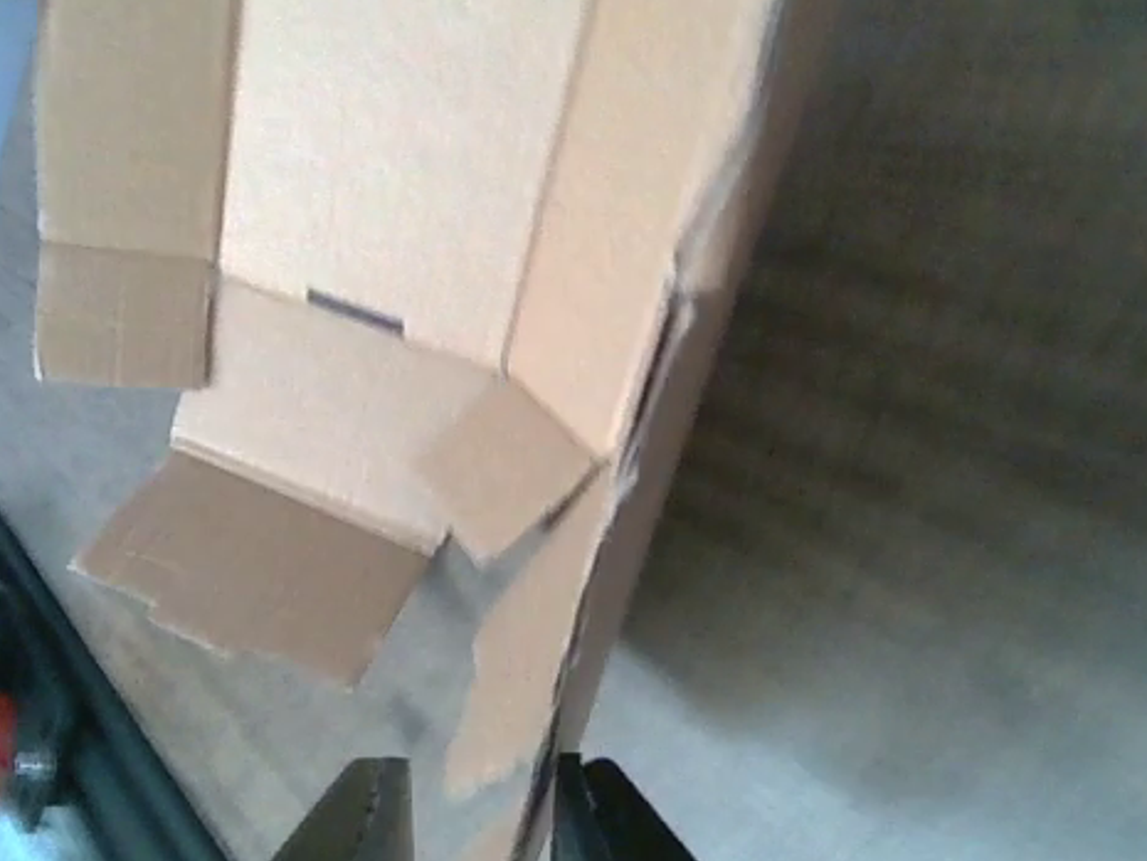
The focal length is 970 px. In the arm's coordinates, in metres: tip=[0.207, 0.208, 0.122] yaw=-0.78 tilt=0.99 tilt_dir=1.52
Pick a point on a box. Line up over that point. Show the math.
Box: pixel (413, 156)
Spot straight below the gripper: (926, 762)
Error right in the picture ≈ -0.095 m
Error up in the picture ≈ 0.143 m
Picture right, in the arm's axes = (cos(yaw), sin(yaw)) = (cos(-0.78), sin(-0.78)) = (0.711, -0.703)
Picture up, in the arm's axes = (-sin(yaw), cos(yaw)) = (0.703, 0.711)
Move = error right * picture right + error up * picture up = -0.095 * (0.711, -0.703) + 0.143 * (0.703, 0.711) = (0.033, 0.168) m
New position = tip + move = (0.207, 0.208) + (0.033, 0.168) = (0.240, 0.376) m
Distance to move = sqrt(0.033^2 + 0.168^2) = 0.171 m
Lined up to begin with (within 0.02 m)? 0.171 >= 0.02, so no
